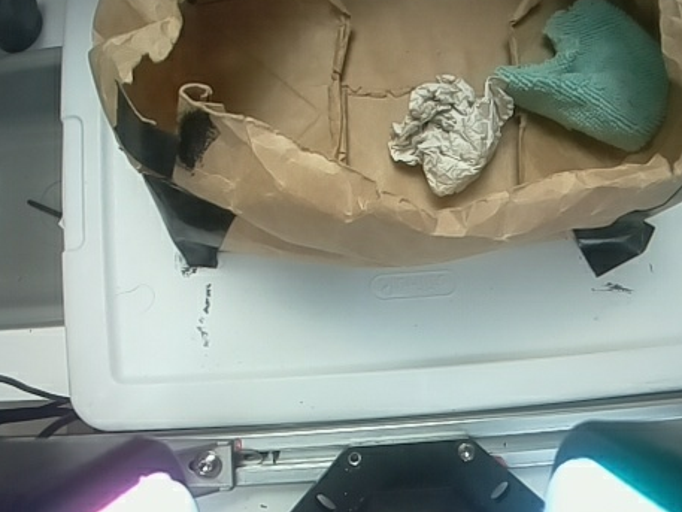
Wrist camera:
Depth of the brown paper bag at column 346, row 215 from the viewer? No need to be exact. Write numbers in words.
Answer: Seven inches
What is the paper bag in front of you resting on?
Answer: A white plastic lid or surface
Relative to the camera, is the spot at pixel column 111, row 17 nearer than the spot at pixel column 78, row 164?
Answer: Yep
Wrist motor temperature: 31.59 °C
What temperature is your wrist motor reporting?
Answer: 31.59 °C
Estimate the real-world distance between the spot at pixel column 526, row 64 and the brown paper bag at column 346, row 215. No need to be exact. Write numbers in words.
Answer: Eight inches
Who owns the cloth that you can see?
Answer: I can't tell who owns it from this view.
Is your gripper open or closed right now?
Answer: My gripper looks open, with its two fingers spread wide apart.
Need depth of the teal cloth at column 587, row 66 from the camera. No need to be exact. Write numbers in words.
Answer: Ten inches
